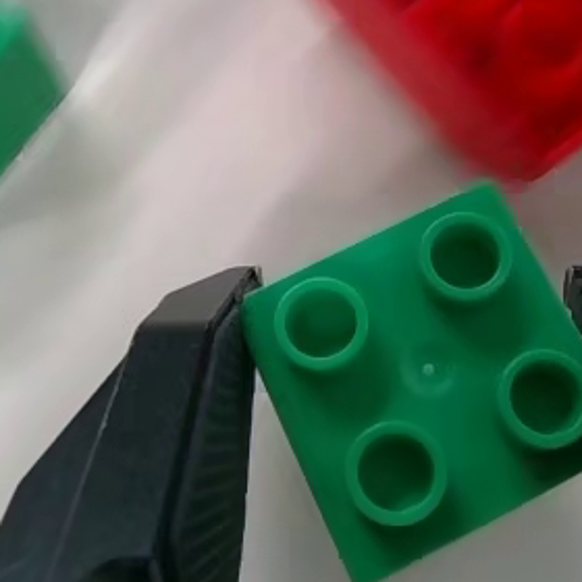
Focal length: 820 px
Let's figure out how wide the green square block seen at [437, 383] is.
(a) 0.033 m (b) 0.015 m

a

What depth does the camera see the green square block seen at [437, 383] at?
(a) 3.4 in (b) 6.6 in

a

